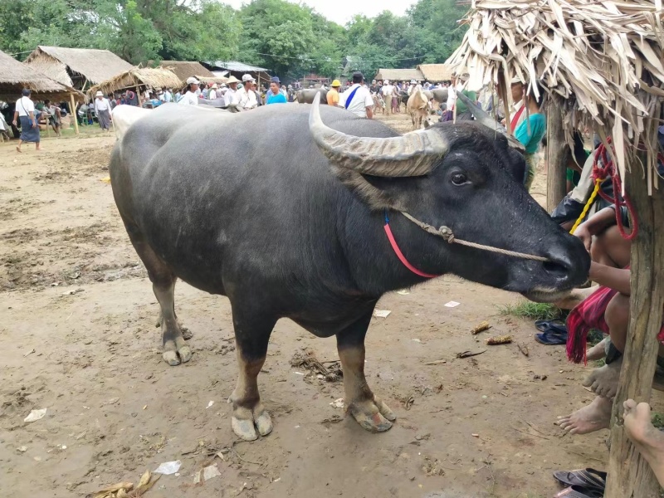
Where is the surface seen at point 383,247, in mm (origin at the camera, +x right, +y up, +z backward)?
(215, 5, -2205)

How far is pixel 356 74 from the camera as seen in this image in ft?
27.0

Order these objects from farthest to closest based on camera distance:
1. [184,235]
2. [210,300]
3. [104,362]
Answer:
[210,300]
[104,362]
[184,235]

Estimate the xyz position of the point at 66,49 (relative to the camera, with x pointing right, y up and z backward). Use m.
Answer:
(-12.19, 9.18, -24.50)

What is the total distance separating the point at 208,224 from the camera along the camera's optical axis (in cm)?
279

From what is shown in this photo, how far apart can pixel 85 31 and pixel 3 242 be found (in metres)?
29.0

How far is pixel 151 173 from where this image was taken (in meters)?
3.24

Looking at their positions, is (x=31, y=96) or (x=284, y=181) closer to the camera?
(x=284, y=181)

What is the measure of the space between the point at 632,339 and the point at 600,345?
4.06ft

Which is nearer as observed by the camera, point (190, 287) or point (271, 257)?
point (271, 257)

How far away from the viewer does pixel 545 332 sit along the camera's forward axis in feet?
12.0

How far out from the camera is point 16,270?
535 centimetres

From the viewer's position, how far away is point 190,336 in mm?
4016

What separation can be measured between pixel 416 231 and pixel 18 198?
27.4 feet

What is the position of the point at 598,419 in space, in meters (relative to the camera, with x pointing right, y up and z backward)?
(1.26, -0.81, -2.53)

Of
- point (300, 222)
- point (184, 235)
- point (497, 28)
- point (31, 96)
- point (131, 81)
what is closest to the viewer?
point (497, 28)

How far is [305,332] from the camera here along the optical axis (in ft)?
13.2

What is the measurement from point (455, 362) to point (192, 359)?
1.79 m

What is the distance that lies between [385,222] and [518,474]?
52.5 inches

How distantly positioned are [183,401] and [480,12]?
105 inches

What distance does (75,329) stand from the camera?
408 centimetres

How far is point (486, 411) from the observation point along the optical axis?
2932 millimetres

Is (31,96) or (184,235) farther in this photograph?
(31,96)
